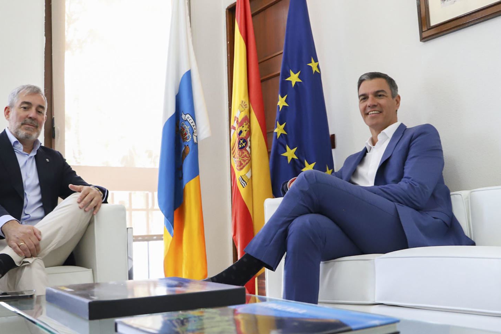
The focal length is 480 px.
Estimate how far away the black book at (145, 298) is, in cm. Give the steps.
Edges: (47, 302), (244, 288)
True size: about 35.0 cm
Size in the image = sqrt((244 - 47)^2 + (302 - 288)^2) = 197 px
Depth = focal length * true size / size in the image = 480 * 35.0 / 197 = 85.3 cm
